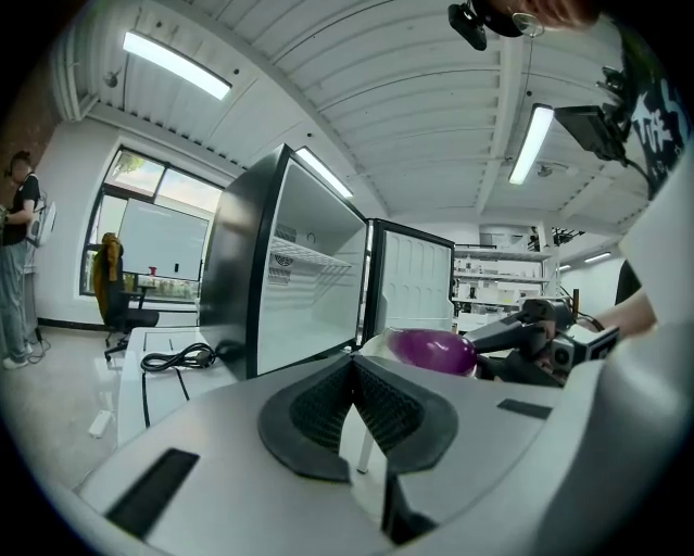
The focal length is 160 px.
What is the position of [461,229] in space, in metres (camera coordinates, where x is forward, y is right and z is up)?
(3.833, 3.099, 1.317)

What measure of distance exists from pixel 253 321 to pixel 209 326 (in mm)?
243

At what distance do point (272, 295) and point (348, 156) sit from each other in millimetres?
2417

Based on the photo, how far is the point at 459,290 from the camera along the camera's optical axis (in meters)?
2.524

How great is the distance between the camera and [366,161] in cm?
227.0

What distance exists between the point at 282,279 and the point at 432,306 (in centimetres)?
61.6

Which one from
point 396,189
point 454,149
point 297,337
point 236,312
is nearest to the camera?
point 236,312

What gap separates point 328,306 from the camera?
649mm

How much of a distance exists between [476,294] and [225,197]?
10.791 ft

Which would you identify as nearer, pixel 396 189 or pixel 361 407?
pixel 361 407

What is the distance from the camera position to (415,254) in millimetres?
640

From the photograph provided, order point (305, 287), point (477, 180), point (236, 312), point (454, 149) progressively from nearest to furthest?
point (236, 312) < point (305, 287) < point (454, 149) < point (477, 180)

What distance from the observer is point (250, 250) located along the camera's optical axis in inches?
10.21

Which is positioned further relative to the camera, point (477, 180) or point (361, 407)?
point (477, 180)

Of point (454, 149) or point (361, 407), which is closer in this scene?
point (361, 407)

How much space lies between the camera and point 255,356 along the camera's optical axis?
253 mm

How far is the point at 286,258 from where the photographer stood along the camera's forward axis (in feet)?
1.794

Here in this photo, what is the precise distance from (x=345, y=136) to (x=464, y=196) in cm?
245.8

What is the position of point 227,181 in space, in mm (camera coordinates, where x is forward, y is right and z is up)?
(2512, -2332, 1874)

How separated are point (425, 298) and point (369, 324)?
0.271m

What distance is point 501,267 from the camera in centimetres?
227.9

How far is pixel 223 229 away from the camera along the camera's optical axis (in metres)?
0.354

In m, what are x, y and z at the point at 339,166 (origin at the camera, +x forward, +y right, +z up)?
(2.416, -0.129, 1.855)
